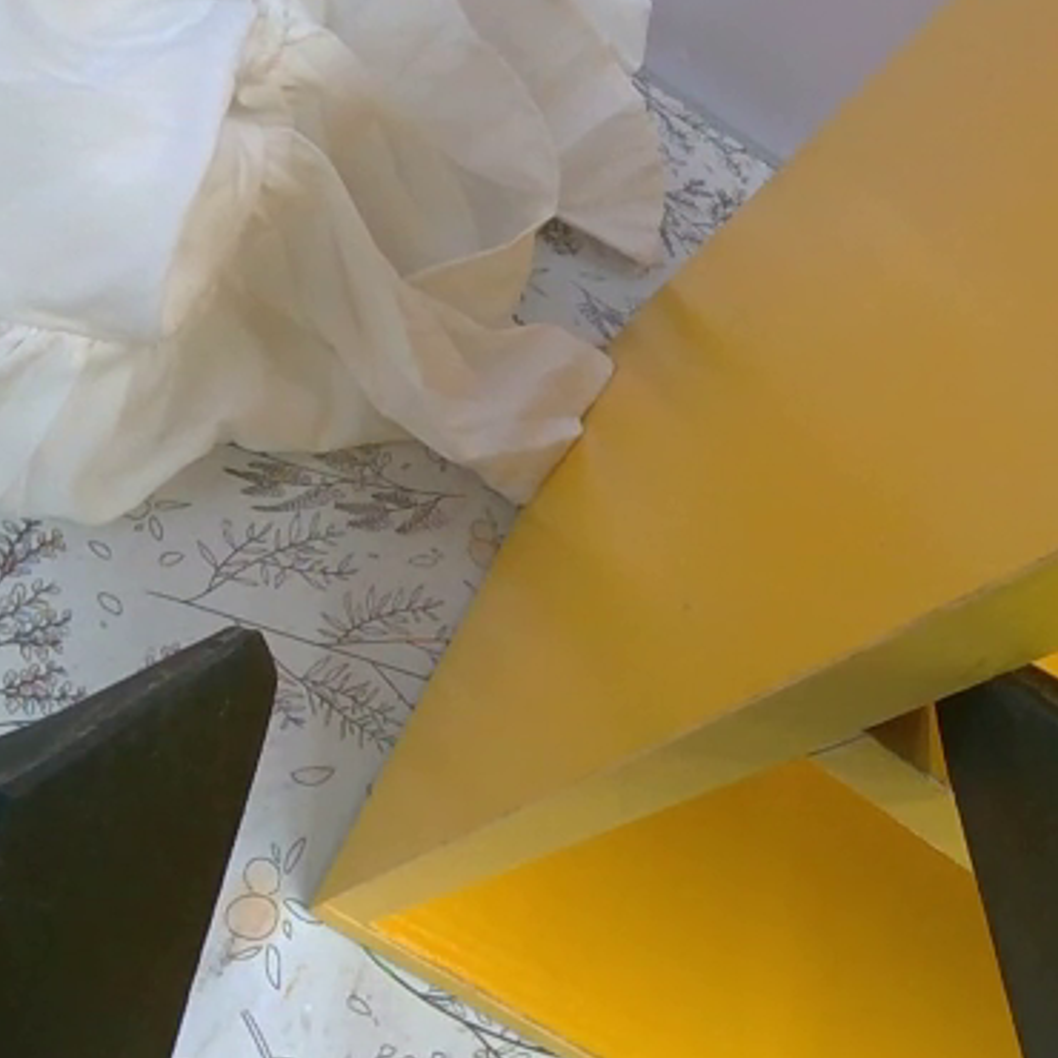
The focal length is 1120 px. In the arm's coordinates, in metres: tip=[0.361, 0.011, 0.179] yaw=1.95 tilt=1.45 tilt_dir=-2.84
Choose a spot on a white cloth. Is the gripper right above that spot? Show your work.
White cloth: at (132, 144)
Where the gripper would land: (231, 902)
Gap right in the picture ≈ -0.073 m
Gap up in the picture ≈ 0.131 m
Picture right, in the arm's axes = (cos(yaw), sin(yaw)) = (cos(1.95), sin(1.95)) = (-0.370, 0.929)
Picture up, in the arm's axes = (-sin(yaw), cos(yaw)) = (-0.929, -0.370)
Move = gap right · picture right + gap up · picture up = -0.073 · (-0.370, 0.929) + 0.131 · (-0.929, -0.370) = (-0.095, -0.116) m
Target = tip + move = (0.361, 0.011) + (-0.095, -0.116) = (0.266, -0.105) m
Length of the move = √((-0.095)² + (-0.116)²) = 0.150 m
Lined up (within 0.02 m)? 0.150 ≥ 0.02, so no
